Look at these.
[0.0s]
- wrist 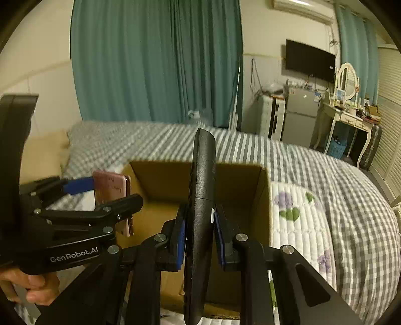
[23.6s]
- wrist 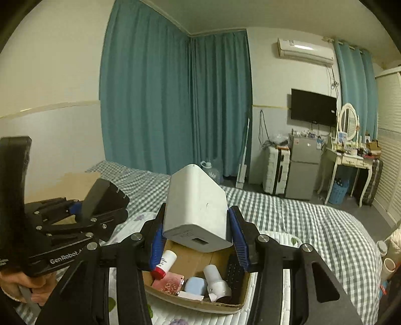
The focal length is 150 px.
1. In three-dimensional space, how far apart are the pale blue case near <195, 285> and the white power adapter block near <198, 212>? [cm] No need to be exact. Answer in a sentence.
The pale blue case near <195, 285> and the white power adapter block near <198, 212> are 30 cm apart.
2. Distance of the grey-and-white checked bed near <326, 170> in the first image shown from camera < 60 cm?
yes
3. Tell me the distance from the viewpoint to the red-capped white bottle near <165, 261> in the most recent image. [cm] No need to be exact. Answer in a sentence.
The red-capped white bottle near <165, 261> in the most recent image has a depth from the camera of 31 cm.
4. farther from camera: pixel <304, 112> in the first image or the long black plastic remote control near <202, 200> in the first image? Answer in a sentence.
Looking at pixel <304, 112> in the first image and the long black plastic remote control near <202, 200> in the first image, the one further back is pixel <304, 112> in the first image.
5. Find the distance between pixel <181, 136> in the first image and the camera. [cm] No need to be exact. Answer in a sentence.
From the look of it, pixel <181, 136> in the first image is 50 cm from the camera.
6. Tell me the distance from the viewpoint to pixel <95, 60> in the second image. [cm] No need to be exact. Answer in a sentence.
Pixel <95, 60> in the second image sits 70 cm from the camera.
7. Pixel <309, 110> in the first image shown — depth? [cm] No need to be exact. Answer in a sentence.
The depth at pixel <309, 110> in the first image shown is 136 cm.
